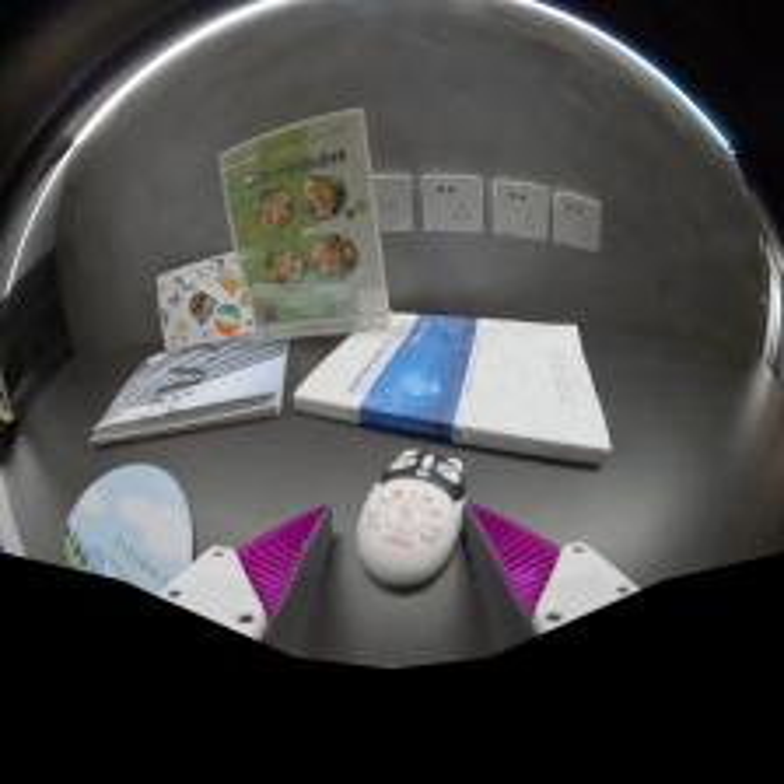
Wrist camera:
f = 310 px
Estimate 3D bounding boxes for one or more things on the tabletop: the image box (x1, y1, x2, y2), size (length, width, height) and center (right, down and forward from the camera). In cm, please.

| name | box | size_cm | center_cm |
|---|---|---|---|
| white panda computer mouse | [357, 448, 466, 588] | [7.2, 5.0, 5.8] | [1.3, 7.9, 16.1] |

